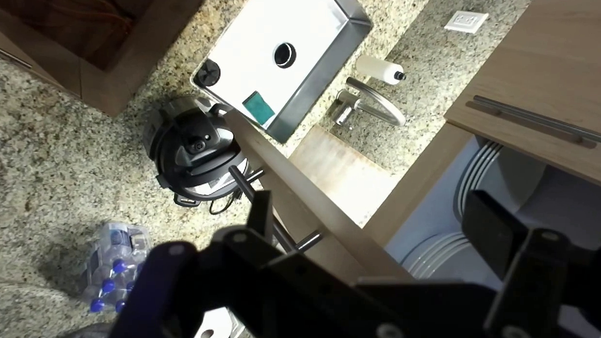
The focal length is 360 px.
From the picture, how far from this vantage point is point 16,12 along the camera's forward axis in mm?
1362

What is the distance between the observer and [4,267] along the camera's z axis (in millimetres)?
955

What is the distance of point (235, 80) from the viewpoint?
120.4 centimetres

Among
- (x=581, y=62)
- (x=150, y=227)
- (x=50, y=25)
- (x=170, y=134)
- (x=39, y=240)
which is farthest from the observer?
(x=50, y=25)

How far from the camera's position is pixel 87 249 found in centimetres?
104.6

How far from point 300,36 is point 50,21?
39.76 inches

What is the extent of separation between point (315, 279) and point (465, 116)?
2.081 feet

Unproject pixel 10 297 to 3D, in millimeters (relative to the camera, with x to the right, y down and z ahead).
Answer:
(-723, 323, 898)

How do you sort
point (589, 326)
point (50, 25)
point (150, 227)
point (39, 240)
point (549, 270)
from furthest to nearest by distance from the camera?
point (50, 25)
point (150, 227)
point (39, 240)
point (589, 326)
point (549, 270)

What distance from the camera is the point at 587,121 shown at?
1.654 feet

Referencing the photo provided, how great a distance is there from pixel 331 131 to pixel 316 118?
7.0 cm

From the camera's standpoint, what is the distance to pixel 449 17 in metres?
1.156

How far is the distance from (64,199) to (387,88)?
3.339 feet

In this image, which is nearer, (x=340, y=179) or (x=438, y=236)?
(x=438, y=236)

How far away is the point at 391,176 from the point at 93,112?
31.60 inches

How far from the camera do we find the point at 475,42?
104.9 centimetres

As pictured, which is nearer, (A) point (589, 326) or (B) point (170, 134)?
(A) point (589, 326)

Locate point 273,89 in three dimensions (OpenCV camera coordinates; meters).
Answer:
(-0.096, -0.288, 1.289)

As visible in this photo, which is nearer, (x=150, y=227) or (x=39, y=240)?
(x=39, y=240)

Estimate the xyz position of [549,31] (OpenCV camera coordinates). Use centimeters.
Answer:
(42.2, -23.4, 59.9)

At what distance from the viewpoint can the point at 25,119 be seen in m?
0.838

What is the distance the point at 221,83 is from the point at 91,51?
746 mm

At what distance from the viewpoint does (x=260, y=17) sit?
3.790ft
